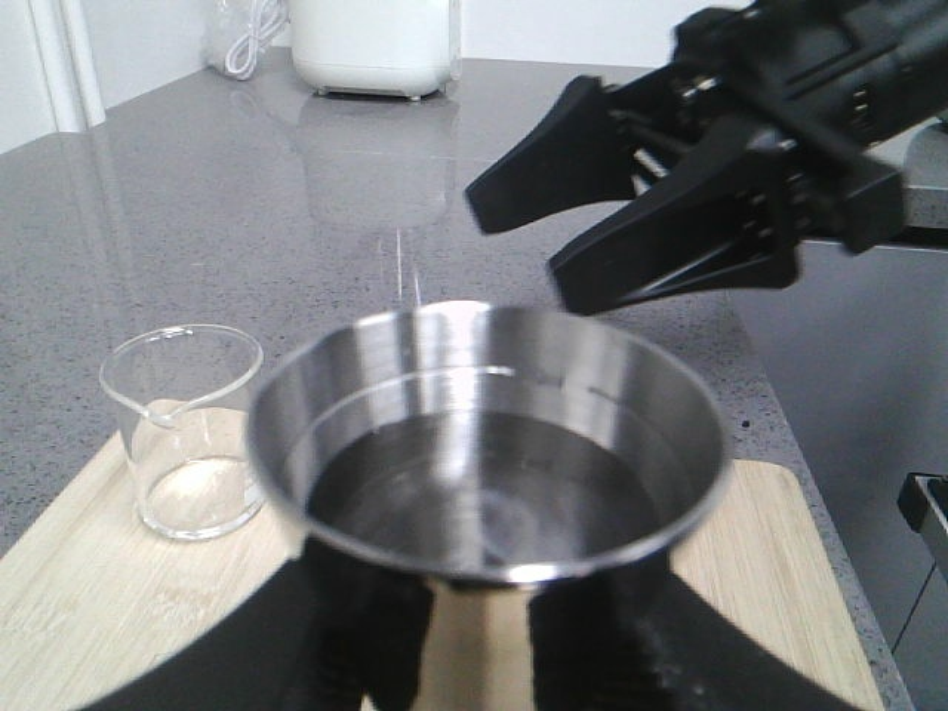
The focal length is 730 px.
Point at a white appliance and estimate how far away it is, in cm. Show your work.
Position in the image: (396, 48)
Opposite edges: (292, 49), (458, 49)
Size in the image = 458 - 292 = 166 px
Actual size: about 20.9 cm
Distance = focal length * actual size / size in the image = 730 * 20.9 / 166 = 91.9 cm
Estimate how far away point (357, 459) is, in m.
0.118
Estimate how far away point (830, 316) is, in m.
0.791
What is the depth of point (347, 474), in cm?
11.7
